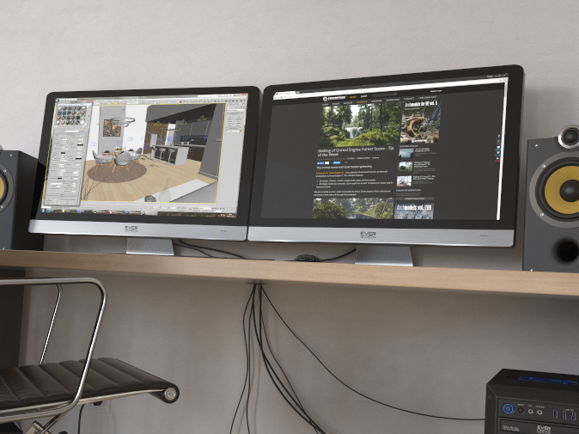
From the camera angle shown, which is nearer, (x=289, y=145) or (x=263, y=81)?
(x=289, y=145)

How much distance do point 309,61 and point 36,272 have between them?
116 centimetres

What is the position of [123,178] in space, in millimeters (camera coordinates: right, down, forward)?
(-505, -118, 2290)

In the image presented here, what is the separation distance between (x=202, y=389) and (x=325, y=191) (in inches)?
28.7

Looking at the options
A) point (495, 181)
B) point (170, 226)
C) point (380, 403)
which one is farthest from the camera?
point (170, 226)

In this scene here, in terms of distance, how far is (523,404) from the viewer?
148 cm

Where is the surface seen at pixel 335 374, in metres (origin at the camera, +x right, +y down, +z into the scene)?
(0.13, 0.45, 2.17)

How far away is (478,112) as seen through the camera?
1.97m

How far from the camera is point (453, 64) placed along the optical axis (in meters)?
2.17

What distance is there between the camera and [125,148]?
2310 millimetres

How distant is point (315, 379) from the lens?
2189 millimetres

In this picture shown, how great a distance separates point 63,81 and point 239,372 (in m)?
1.18

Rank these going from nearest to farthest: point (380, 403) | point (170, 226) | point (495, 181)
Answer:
point (495, 181) < point (380, 403) < point (170, 226)

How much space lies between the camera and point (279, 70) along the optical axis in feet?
7.68

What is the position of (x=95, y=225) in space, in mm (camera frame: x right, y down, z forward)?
(-588, 26, 2277)

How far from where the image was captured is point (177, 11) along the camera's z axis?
8.15 ft

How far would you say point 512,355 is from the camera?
2028mm

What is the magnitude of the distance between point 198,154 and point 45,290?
76 centimetres

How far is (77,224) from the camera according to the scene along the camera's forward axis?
2.29m

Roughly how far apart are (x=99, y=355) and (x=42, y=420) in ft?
1.03

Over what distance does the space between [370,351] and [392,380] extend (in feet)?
0.32

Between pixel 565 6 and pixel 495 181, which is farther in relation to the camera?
pixel 565 6

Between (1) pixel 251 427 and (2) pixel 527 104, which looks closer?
(2) pixel 527 104
